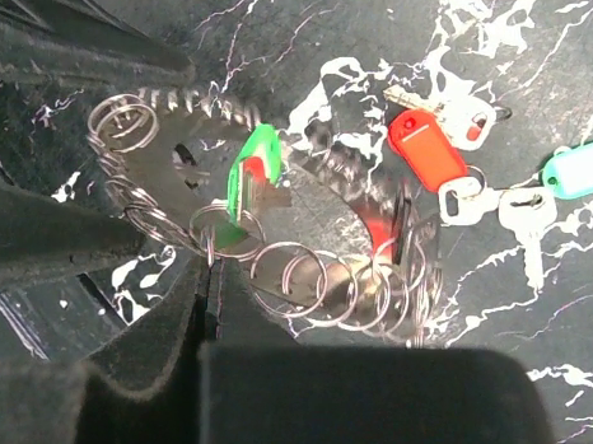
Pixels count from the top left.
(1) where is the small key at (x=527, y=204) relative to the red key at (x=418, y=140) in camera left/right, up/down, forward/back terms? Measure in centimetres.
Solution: right by 5.2; down by 3.1; back by 0.4
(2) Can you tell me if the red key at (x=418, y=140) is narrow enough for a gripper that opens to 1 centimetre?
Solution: No.
